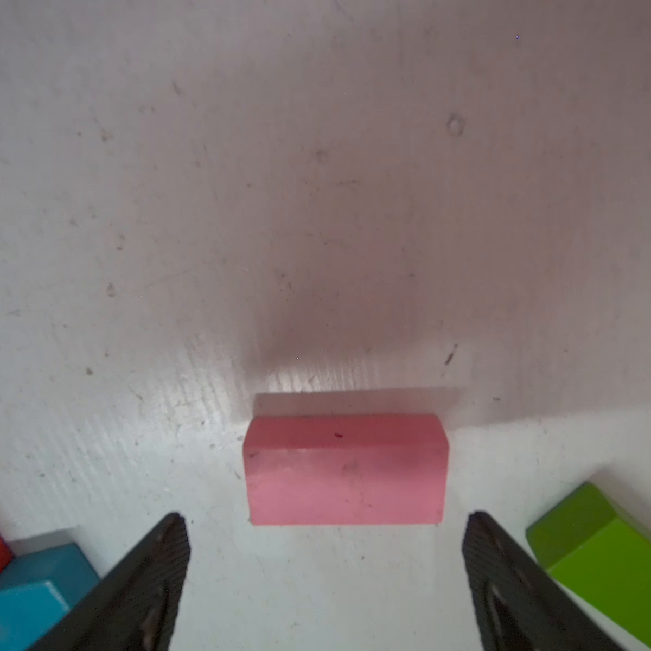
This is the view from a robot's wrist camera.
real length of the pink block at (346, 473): 6.1 centimetres
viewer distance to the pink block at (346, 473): 11.0 centimetres
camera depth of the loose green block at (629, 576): 12.2 centimetres
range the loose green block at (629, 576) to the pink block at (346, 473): 10.3 centimetres
